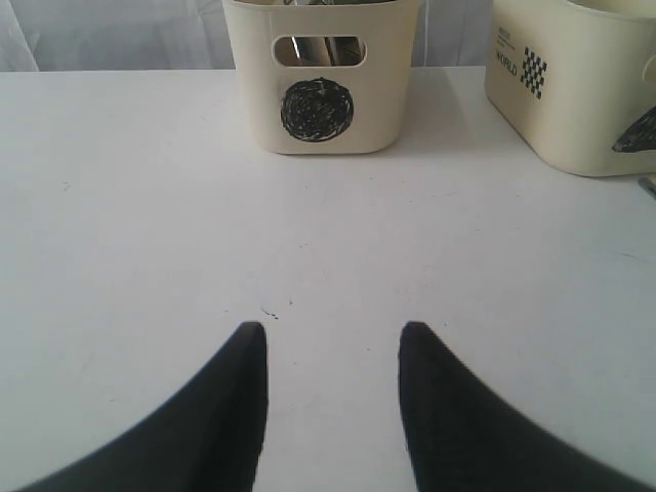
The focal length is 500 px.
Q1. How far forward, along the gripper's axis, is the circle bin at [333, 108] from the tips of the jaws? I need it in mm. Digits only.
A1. 365

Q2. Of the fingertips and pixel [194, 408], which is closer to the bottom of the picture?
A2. pixel [194, 408]

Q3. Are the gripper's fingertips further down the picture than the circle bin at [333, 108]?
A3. yes

